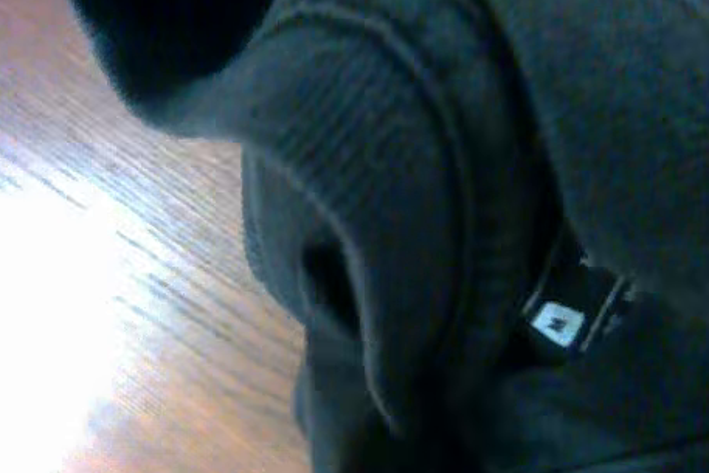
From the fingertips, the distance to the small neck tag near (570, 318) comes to 59 mm.
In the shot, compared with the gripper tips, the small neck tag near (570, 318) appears higher.
